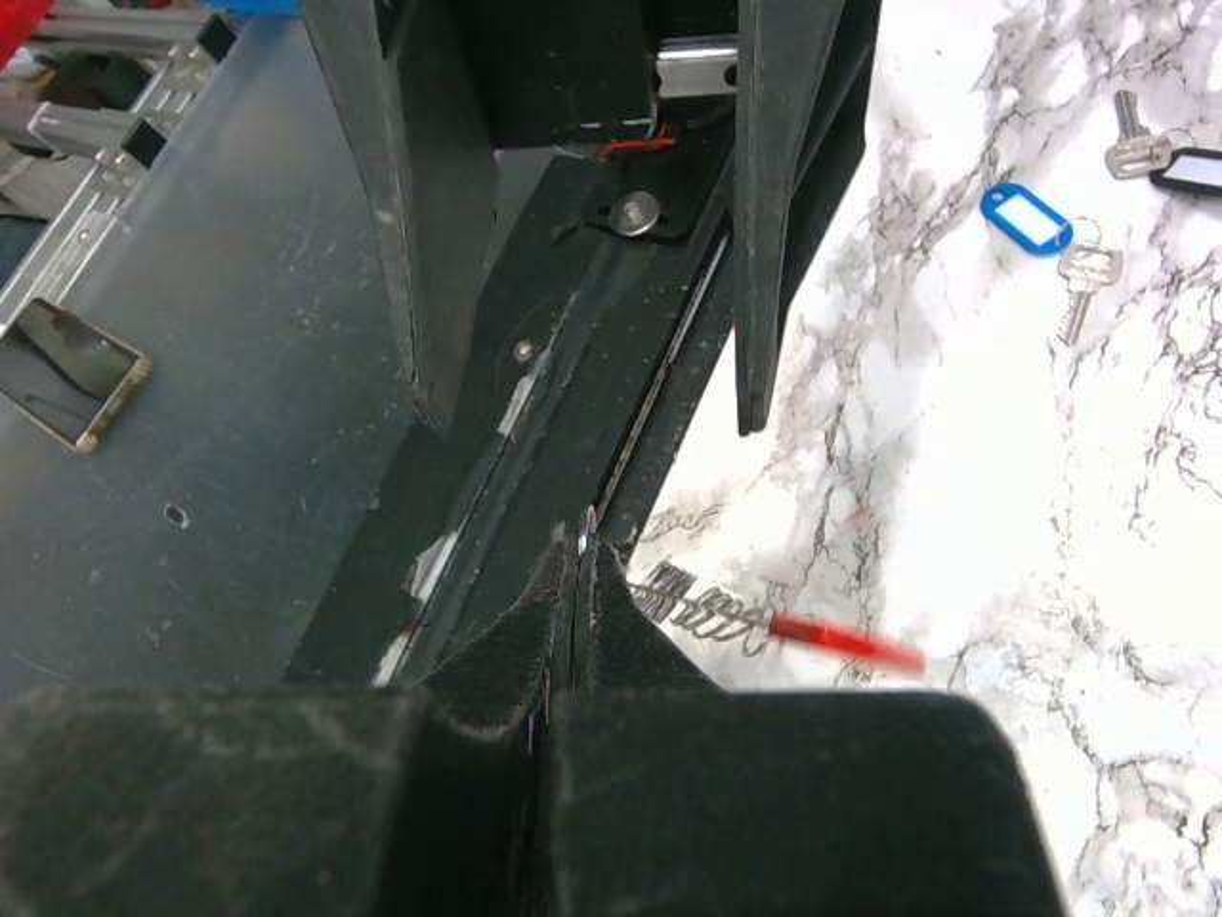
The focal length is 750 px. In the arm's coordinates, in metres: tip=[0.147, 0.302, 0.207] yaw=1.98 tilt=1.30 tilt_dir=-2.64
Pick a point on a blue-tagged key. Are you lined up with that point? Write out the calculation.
Blue-tagged key: pixel (1012, 209)
Spot straight below the gripper: (741, 685)
Offset right in the image ≈ 0.149 m
Offset up in the image ≈ 0.213 m
Image right, in the arm's axes = (cos(yaw), sin(yaw)) = (cos(1.98), sin(1.98)) = (-0.398, 0.917)
Image up, in the arm's axes = (-sin(yaw), cos(yaw)) = (-0.917, -0.398)
Move = offset right · image right + offset up · image up = 0.149 · (-0.398, 0.917) + 0.213 · (-0.917, -0.398) = (-0.255, 0.052) m
Target = tip + move = (0.147, 0.302) + (-0.255, 0.052) = (-0.108, 0.354) m
Length of the move = √((-0.255)² + 0.052²) = 0.260 m
Lined up (within 0.02 m)? 0.260 ≥ 0.02, so no
